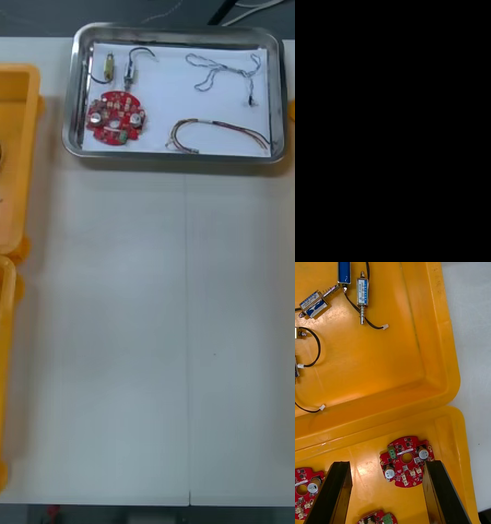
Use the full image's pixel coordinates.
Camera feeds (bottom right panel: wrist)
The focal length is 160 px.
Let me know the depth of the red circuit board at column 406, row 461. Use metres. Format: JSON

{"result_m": 0.286}

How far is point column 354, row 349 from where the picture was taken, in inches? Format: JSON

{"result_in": 9.0}

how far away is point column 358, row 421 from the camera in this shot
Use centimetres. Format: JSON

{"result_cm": 18.9}

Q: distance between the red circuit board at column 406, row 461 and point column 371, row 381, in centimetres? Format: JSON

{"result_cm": 15.2}

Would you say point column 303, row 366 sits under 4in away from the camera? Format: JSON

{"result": false}

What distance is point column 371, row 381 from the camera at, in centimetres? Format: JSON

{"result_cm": 24.3}

